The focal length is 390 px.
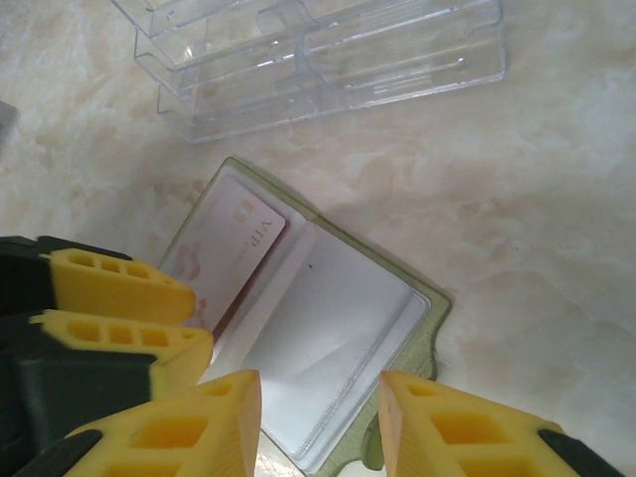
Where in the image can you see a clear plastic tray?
(328, 50)

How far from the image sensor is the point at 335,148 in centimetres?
21.8

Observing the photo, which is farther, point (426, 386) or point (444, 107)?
point (444, 107)

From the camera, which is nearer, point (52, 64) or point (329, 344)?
point (329, 344)

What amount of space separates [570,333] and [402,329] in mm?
65

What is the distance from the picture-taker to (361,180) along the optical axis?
0.206m

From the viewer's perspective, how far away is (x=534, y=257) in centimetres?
16.3

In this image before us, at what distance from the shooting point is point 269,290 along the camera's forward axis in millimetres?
203

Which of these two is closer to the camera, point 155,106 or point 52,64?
point 155,106

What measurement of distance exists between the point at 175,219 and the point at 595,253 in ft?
0.762

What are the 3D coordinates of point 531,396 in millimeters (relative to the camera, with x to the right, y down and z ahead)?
(84, 60, 152)

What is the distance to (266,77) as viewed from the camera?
0.252 metres

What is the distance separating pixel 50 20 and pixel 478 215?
476 millimetres

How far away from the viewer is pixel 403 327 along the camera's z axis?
6.82 inches

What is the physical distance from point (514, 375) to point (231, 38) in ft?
0.892

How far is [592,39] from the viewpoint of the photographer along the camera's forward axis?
6.78 inches

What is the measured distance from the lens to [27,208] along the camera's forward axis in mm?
344

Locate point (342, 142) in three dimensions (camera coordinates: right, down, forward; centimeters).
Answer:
(1.3, -5.5, 21.7)
